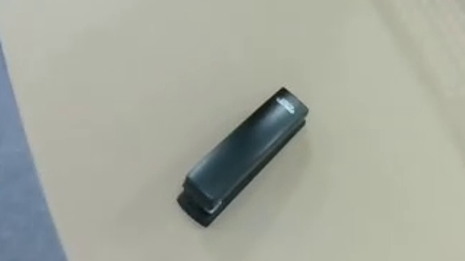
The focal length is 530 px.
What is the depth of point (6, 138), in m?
1.331
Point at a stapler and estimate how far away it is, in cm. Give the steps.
Location: (241, 157)
Edge pixels: (186, 212), (296, 96)
Size in pixels = sqrt((296 - 186)**2 + (212 - 96)**2) = 160 px
Actual size ~ 12.1 cm
Distance from the camera = focal length * actual size / size in pixels = 530 * 12.1 / 160 = 40.1 cm
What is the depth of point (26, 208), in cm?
128.8
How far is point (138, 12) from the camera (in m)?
0.444
